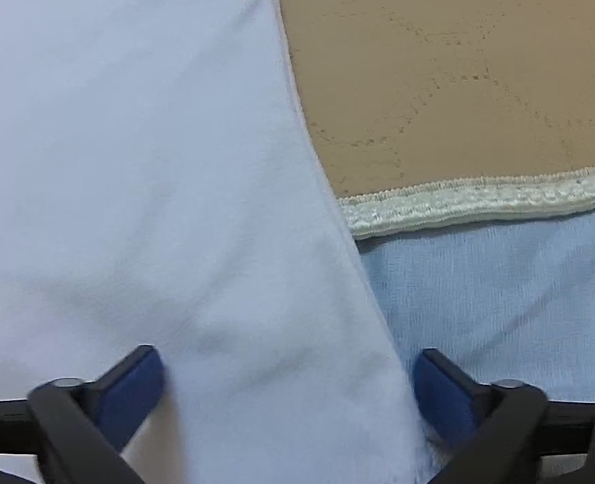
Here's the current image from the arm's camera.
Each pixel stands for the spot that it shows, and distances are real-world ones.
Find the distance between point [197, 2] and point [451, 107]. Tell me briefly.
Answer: 13.4 centimetres or so.
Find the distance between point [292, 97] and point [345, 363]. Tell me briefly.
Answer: 10.5 centimetres or so.
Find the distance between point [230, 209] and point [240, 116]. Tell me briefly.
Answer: 4.1 centimetres or so.
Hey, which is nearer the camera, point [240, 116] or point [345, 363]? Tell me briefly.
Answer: Point [345, 363] is the nearer one.
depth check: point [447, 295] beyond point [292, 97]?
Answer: No.
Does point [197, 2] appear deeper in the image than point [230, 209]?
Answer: Yes.
